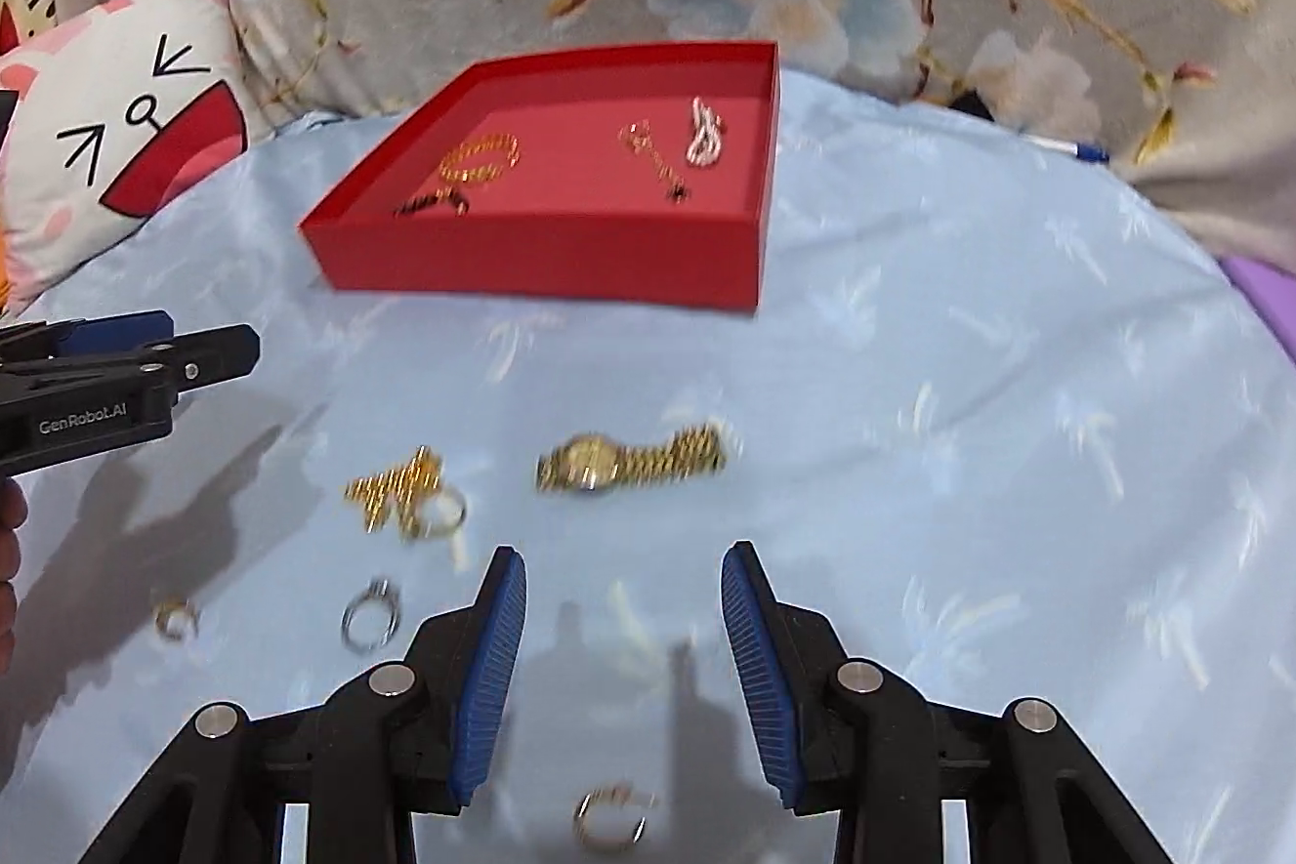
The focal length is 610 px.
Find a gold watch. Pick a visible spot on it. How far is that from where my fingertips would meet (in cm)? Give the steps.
Where the fingertips would meet: pixel (627, 582), depth ≈ 12.9 cm
Gold watch: pixel (589, 461), depth ≈ 20.7 cm
Forward = object depth − fingertip depth = 20.7 − 12.9 = 7.8 cm
Right of the fingertips ≈ -1.3 cm
Down from the fingertips ≈ -2.1 cm
Total distance = √(forward² + right² + down²) = √(7.8² + (-1.3)² + (-2.1)²) = 8.2 cm
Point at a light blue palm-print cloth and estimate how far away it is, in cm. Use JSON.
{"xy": [1023, 443], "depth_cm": 20.2}
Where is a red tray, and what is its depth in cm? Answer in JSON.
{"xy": [583, 219], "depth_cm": 24.3}
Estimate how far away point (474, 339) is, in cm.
27.3
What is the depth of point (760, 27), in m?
0.416
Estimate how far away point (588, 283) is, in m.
0.272
